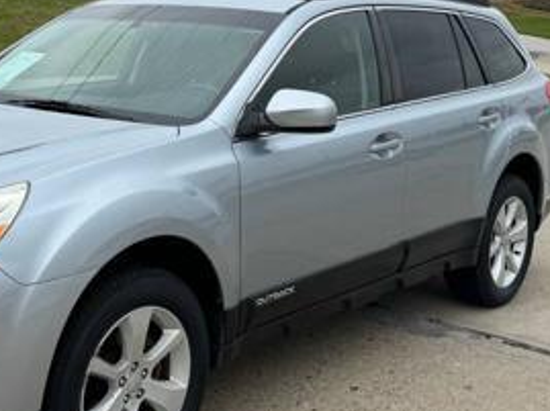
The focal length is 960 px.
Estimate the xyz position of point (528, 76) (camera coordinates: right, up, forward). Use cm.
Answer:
(145, 75, 580)

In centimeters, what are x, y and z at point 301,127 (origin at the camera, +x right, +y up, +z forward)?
(9, 28, 351)

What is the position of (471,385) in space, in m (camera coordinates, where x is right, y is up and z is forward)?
(0.83, -0.77, 4.45)

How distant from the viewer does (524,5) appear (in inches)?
1962

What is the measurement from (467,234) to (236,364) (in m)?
1.40

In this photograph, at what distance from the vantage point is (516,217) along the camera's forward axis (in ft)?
18.5

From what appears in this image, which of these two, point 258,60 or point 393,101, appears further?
point 393,101

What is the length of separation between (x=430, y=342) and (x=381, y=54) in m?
1.44

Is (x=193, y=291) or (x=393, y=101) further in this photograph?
(x=393, y=101)

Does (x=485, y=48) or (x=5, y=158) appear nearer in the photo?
(x=5, y=158)

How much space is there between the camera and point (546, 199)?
5927 millimetres

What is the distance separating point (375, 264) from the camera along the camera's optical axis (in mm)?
4327

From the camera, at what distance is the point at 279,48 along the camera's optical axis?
386cm

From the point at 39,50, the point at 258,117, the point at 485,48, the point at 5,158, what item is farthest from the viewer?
the point at 485,48

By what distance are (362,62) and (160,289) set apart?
169 centimetres

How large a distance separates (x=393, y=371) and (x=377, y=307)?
89 cm

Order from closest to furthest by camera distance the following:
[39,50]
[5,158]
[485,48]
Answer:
[5,158] < [39,50] < [485,48]

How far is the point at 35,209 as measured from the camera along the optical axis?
2.79m

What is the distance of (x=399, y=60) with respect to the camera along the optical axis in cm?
461

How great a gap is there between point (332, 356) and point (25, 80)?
190cm

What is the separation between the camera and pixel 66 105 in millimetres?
3722

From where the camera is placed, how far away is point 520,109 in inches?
216

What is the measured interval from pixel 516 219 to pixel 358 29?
1.78 m
